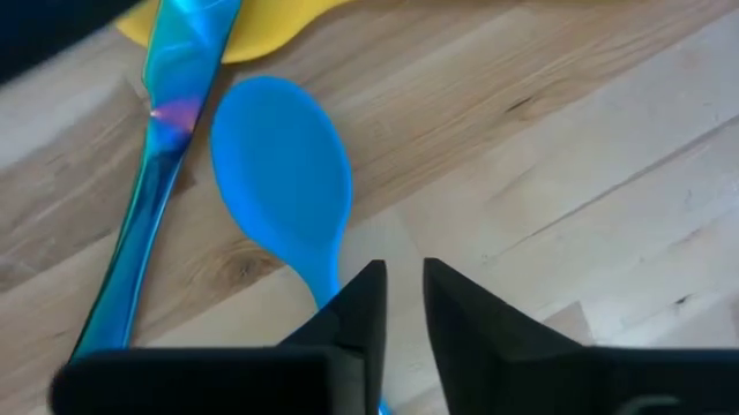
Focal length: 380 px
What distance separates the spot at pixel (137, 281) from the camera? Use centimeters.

13.2 cm

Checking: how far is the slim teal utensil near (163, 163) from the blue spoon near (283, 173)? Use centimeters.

3.9 cm

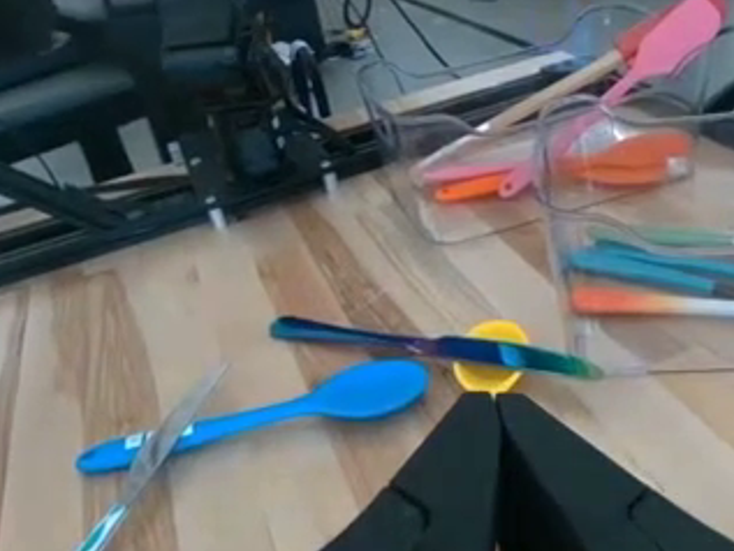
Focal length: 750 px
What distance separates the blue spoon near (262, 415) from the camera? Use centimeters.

42.5 cm

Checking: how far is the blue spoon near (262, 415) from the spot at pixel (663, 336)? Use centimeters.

23.5 cm

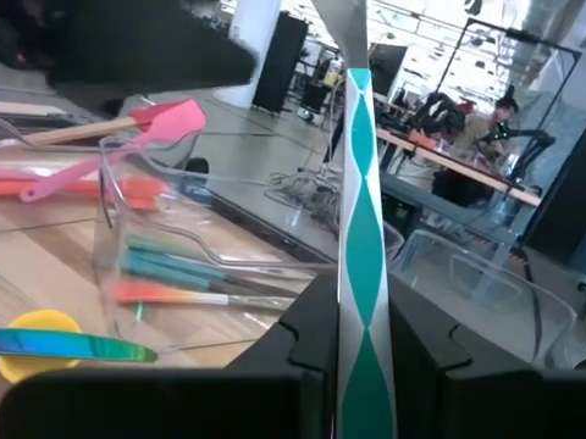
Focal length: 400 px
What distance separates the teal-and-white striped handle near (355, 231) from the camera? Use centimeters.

9.2 cm

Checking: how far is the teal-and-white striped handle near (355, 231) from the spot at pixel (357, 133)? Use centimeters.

3.2 cm

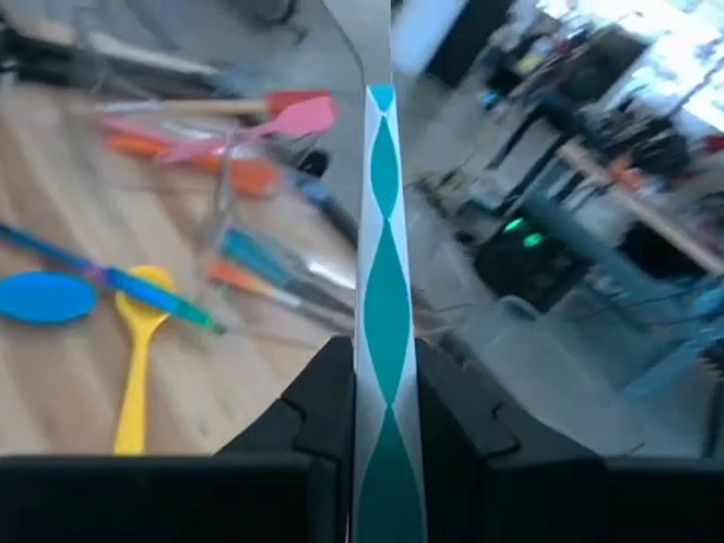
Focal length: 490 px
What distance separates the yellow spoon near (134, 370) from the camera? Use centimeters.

32.1 cm

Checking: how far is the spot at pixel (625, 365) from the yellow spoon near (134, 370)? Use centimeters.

344.7 cm

